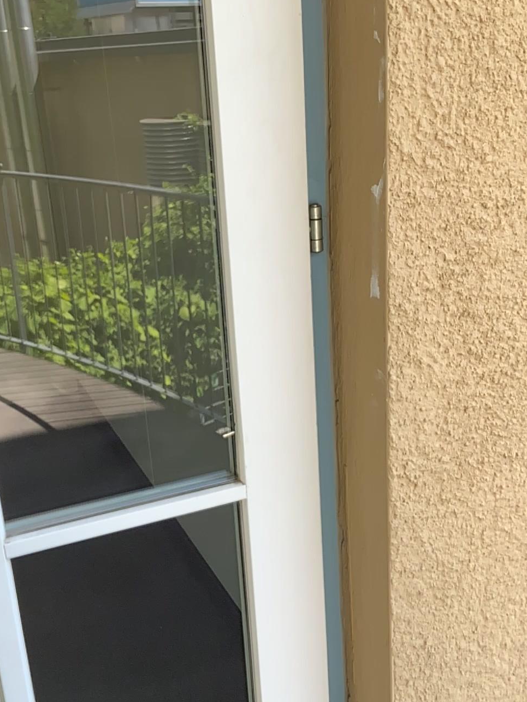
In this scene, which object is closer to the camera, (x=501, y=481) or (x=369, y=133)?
(x=369, y=133)

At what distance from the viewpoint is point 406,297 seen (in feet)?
3.88

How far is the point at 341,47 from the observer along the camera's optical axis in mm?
1165

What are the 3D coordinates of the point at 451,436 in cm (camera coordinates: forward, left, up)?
(131, -28, -13)

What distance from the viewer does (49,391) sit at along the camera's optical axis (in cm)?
436

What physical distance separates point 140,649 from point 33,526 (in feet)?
4.10

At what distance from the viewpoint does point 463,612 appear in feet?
4.65

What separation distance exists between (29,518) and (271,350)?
0.44 m

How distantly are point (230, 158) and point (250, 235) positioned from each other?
0.37ft

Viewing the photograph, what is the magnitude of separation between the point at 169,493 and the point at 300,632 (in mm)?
376

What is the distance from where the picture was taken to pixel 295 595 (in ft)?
4.78

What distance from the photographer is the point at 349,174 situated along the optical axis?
120 cm

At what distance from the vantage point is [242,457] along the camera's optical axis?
1334mm

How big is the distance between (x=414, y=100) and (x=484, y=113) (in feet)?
0.36

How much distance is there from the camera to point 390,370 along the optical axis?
1206 millimetres

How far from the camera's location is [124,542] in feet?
9.64

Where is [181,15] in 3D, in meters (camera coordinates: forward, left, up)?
(2.04, 0.19, 0.78)

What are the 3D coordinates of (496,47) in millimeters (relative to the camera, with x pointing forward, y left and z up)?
(1133, -297, 387)

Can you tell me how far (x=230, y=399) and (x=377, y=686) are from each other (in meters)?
0.55

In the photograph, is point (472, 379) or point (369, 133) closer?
point (369, 133)
